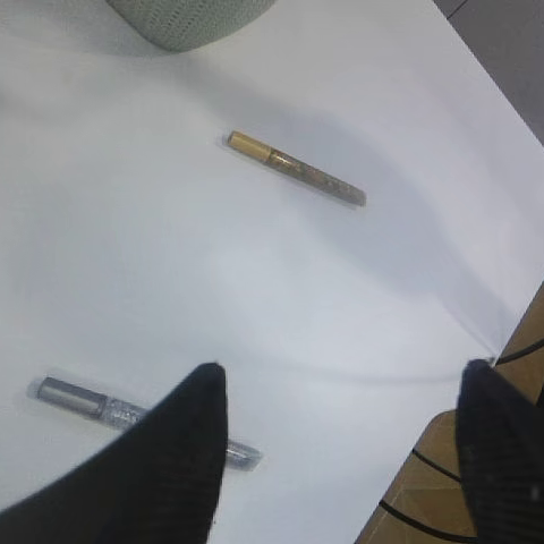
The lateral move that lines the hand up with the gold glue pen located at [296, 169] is 0.034 m left.
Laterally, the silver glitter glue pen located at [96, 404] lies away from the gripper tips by 0.127 m left.
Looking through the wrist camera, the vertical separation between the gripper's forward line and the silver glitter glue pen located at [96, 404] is 0.106 m down.
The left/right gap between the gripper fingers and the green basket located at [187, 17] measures 0.106 m left.
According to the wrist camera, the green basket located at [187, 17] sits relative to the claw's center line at 0.086 m up.
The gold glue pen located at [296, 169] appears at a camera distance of 0.441 m.
